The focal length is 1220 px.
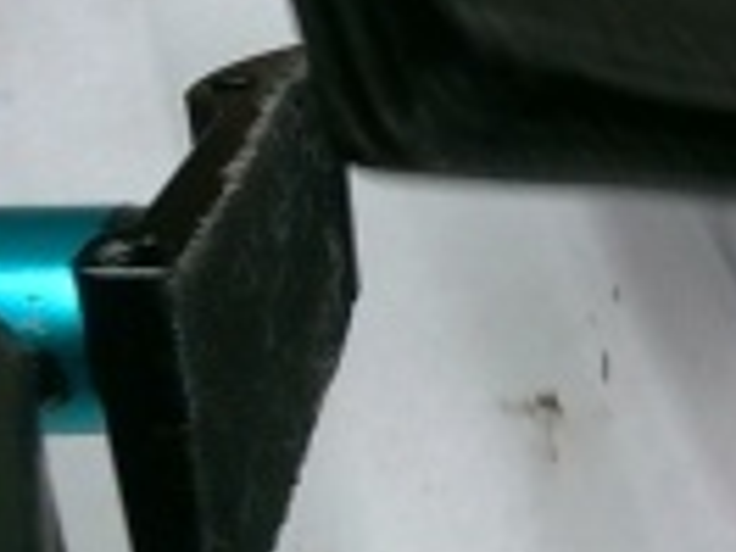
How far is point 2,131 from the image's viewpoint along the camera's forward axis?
0.264 metres

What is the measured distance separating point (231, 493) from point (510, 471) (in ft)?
0.460

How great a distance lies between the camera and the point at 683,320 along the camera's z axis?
22.6cm

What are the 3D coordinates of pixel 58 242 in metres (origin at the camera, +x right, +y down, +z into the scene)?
(-0.020, -0.002, 0.086)

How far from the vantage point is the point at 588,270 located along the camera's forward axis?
0.233m

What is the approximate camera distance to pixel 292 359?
94mm

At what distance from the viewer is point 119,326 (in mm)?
78

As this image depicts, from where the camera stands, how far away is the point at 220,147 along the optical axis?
0.091 meters

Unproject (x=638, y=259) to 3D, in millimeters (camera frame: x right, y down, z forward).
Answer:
(53, -3, 233)

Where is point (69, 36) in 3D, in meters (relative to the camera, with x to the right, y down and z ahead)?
(-0.062, -0.052, 0.273)

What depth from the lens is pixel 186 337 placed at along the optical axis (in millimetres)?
79

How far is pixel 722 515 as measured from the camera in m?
0.210

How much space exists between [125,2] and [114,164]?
0.041 metres

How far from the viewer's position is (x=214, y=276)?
0.082 meters
